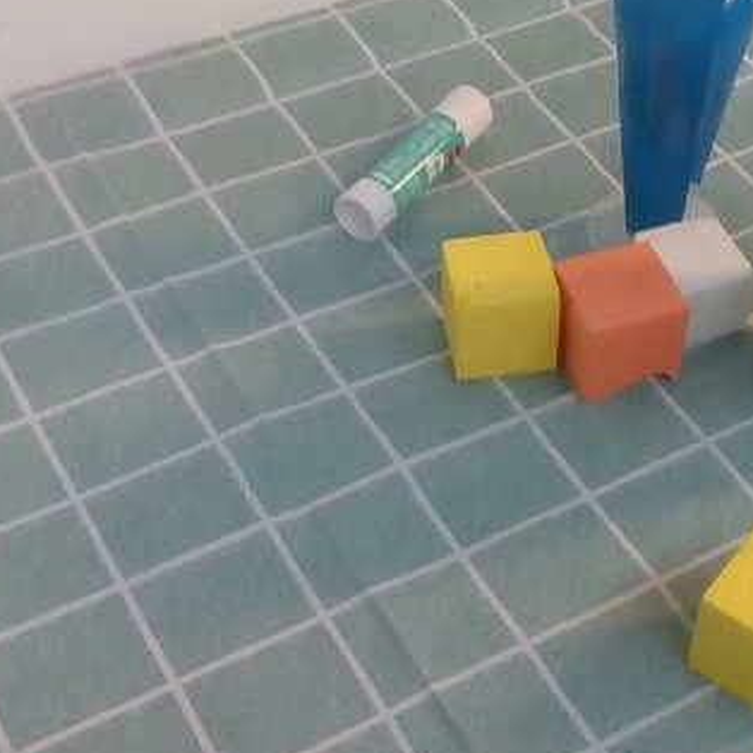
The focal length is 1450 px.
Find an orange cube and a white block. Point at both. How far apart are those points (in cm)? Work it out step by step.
Orange cube: pixel (624, 303), depth: about 47.9 cm
White block: pixel (699, 252), depth: about 50.6 cm
Difference across the image: about 3.4 cm
Depth difference = 50.6 - 47.9 = 2.7 cm
Straight-line distance = sqrt(difference across the image^2 + depth difference^2) = sqrt(3.4^2 + 2.7^2) = 4.3 cm
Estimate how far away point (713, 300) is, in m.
0.505
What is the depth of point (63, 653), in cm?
42.8
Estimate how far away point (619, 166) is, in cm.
58.2
